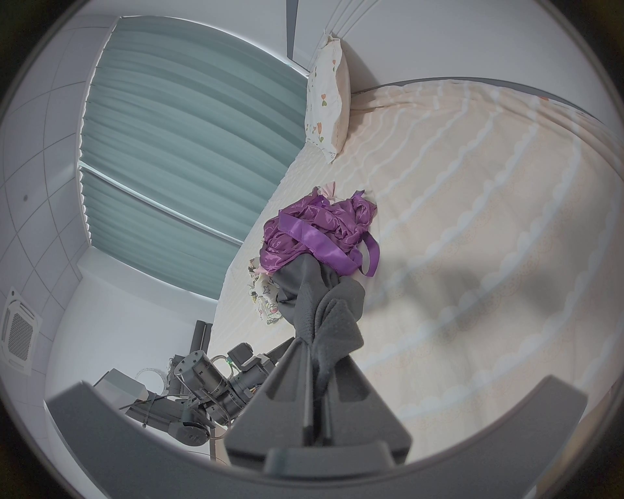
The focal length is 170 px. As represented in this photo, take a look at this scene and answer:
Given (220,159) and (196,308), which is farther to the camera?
(196,308)

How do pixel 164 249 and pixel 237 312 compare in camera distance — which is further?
pixel 164 249

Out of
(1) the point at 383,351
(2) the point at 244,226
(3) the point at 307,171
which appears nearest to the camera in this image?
(1) the point at 383,351

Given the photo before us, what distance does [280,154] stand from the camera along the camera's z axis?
138.2 cm

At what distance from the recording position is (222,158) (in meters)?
1.311

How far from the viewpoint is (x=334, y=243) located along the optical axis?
0.297m

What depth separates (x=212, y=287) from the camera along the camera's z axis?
2533mm

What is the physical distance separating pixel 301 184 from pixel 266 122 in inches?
36.72

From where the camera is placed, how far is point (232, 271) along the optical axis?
1.447 meters

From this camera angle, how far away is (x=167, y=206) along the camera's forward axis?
1500mm

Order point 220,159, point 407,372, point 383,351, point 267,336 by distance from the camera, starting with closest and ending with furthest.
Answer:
1. point 407,372
2. point 383,351
3. point 267,336
4. point 220,159

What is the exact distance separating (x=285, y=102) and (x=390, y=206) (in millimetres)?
1429

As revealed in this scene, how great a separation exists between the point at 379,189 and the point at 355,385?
0.331m

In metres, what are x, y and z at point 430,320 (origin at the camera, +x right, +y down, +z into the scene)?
(0.134, 0.080, 0.158)

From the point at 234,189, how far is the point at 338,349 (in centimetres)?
177.9

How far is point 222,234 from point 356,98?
6.128ft

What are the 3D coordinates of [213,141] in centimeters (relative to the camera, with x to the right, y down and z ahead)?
(-85.9, -94.9, 119.4)

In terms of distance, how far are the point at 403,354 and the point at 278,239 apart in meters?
0.313

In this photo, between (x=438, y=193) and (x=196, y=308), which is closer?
(x=438, y=193)

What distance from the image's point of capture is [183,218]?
1633mm

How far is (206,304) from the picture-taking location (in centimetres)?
260.8

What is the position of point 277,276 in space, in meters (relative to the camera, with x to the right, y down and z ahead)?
(-0.069, 0.055, 0.337)

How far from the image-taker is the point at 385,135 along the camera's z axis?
0.359 m
